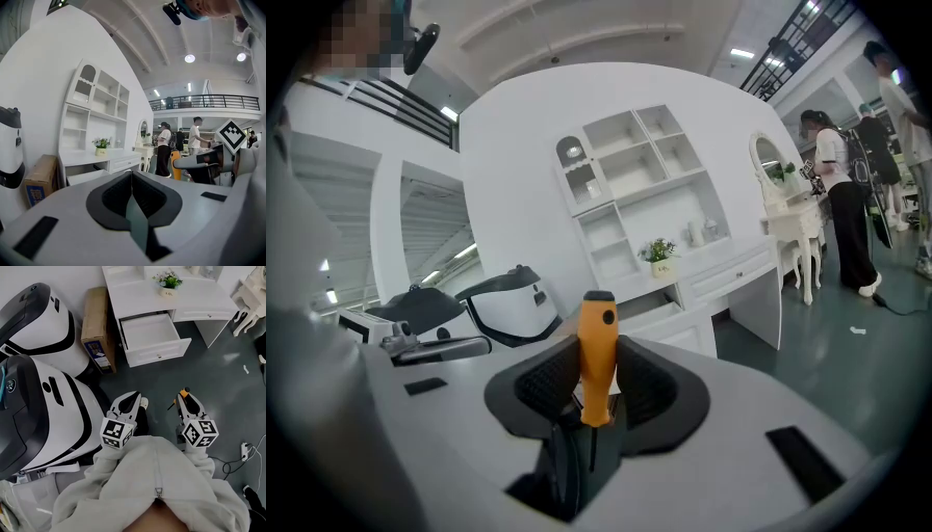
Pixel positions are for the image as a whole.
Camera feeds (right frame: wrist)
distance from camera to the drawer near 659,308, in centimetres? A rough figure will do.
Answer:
Around 69cm.
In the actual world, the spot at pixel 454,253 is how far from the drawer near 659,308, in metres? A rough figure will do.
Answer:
About 4.66m, straight-line.
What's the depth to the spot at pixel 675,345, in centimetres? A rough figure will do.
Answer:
Close to 40cm.
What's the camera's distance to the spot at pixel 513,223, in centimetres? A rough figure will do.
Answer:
Looks like 134cm.
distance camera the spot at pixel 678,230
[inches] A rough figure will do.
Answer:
About 46in.
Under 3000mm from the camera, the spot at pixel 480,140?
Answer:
Yes
